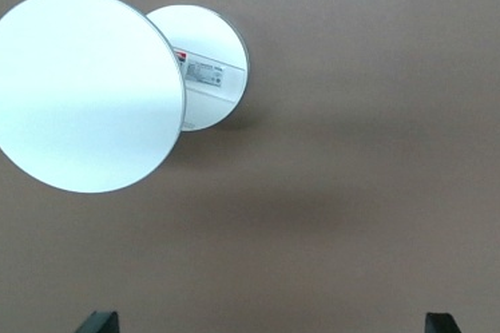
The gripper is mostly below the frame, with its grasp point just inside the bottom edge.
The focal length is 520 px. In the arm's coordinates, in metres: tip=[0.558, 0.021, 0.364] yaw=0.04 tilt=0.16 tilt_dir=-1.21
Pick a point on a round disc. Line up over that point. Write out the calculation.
Round disc: pixel (78, 90)
Spot straight below the gripper: (277, 104)
Gap right in the image ≈ -0.110 m
Gap up in the image ≈ 0.054 m
Image right, in the arm's axes = (cos(yaw), sin(yaw)) = (cos(0.04), sin(0.04)) = (0.999, 0.040)
Image up, in the arm's axes = (-sin(yaw), cos(yaw)) = (-0.040, 0.999)
Move = gap right * image right + gap up * image up = -0.110 * (0.999, 0.040) + 0.054 * (-0.040, 0.999) = (-0.112, 0.050) m
Goal = tip + move = (0.558, 0.021) + (-0.112, 0.050) = (0.446, 0.071) m
Length of the move = sqrt((-0.112)^2 + 0.050^2) = 0.123 m
Lined up to begin with (within 0.02 m)? 0.123 >= 0.02, so no
